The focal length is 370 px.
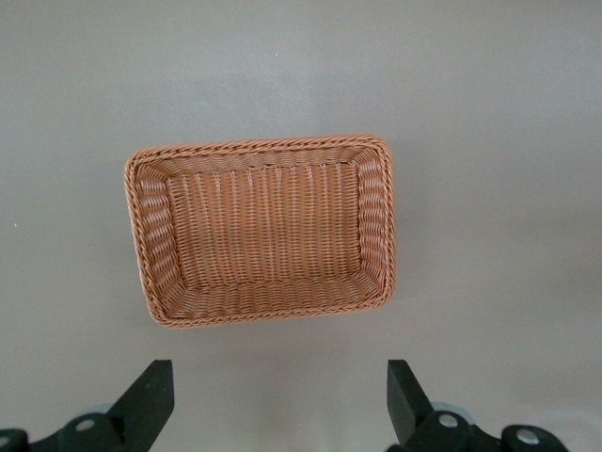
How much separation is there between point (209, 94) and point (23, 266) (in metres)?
0.37

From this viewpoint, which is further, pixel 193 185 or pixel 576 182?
pixel 576 182

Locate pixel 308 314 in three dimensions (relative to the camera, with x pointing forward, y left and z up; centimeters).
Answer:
(51.2, -0.6, -11.9)

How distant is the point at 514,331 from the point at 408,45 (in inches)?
19.61

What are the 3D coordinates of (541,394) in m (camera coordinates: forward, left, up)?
(0.654, -0.430, -0.297)

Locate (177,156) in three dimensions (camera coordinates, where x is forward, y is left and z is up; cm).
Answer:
(45.7, 15.9, 9.2)

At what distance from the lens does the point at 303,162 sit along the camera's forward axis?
0.52 m

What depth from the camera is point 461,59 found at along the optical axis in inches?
20.57

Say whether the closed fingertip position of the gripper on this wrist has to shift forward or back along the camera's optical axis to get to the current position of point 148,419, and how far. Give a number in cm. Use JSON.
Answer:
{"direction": "back", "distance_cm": 3.8}

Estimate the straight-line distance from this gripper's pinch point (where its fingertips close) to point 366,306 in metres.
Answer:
0.37

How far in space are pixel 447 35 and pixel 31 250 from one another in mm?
671

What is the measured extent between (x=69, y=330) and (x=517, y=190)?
2.388ft

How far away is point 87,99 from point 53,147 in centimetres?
8.2

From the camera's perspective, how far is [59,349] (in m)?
0.56

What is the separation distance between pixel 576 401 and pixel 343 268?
51.6cm

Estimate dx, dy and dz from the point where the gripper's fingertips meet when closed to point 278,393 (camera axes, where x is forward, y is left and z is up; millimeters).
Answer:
(441, 31, -209)

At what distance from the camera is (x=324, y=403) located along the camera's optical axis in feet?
2.02

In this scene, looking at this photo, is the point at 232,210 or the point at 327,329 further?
the point at 327,329

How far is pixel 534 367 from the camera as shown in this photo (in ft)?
2.10

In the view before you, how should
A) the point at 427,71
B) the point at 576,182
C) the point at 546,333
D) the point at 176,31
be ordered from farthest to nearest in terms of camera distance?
1. the point at 546,333
2. the point at 576,182
3. the point at 427,71
4. the point at 176,31

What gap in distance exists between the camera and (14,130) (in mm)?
488

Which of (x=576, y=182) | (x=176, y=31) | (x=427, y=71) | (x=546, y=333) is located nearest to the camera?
(x=176, y=31)

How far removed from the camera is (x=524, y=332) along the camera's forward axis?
624 millimetres

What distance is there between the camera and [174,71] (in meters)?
0.49

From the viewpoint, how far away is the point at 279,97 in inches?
20.14

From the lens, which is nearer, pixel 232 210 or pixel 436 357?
pixel 232 210

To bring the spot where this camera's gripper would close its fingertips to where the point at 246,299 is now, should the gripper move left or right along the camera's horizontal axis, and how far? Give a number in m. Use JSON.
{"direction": "left", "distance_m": 0.072}
